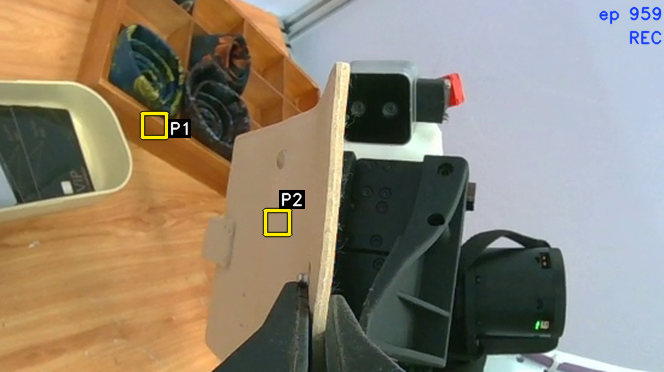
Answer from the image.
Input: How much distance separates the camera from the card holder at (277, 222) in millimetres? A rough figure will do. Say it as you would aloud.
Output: One hundred seventy-four millimetres.
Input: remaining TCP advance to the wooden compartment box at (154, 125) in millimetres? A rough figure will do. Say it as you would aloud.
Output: Three hundred thirty millimetres.
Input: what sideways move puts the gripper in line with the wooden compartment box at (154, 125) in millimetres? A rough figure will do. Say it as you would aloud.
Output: One hundred seventy-four millimetres to the left.
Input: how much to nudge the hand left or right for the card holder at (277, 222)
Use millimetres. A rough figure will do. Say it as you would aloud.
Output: Fifteen millimetres to the left.
